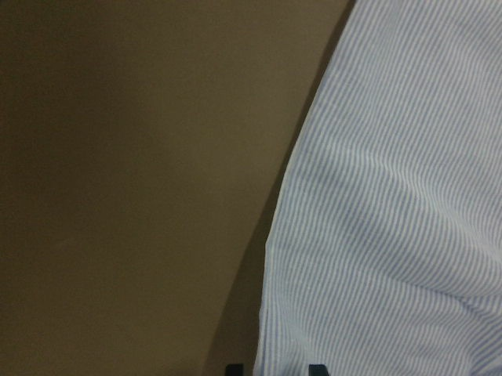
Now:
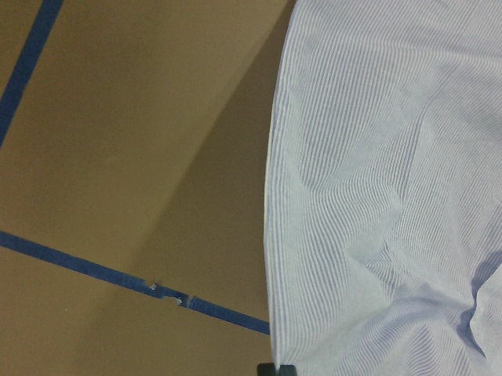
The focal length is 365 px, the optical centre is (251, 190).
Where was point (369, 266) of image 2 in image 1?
out of view
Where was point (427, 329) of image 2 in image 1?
out of view
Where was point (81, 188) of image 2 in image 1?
[18, 289]
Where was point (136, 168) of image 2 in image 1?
[103, 256]
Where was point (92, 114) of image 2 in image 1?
[36, 178]
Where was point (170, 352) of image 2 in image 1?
out of view
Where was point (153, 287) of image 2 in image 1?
out of view
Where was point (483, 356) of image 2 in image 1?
out of view
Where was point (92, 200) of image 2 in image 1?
[36, 307]
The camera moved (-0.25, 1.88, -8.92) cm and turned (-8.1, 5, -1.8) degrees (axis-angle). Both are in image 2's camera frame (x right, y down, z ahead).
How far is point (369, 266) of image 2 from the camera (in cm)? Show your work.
In image 1: out of view, so can't triangulate
Depth ≈ 26.7 cm
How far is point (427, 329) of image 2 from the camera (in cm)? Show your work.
In image 1: out of view, so can't triangulate
Depth ≈ 29.4 cm
